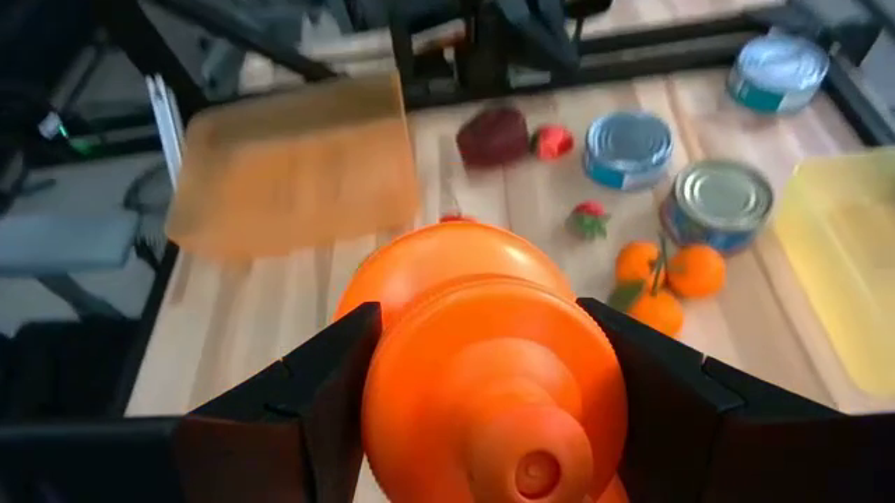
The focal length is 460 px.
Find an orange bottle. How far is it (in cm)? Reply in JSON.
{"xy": [495, 418], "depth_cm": 6.5}
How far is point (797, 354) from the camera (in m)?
0.352
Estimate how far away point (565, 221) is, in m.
0.456
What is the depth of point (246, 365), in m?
0.428
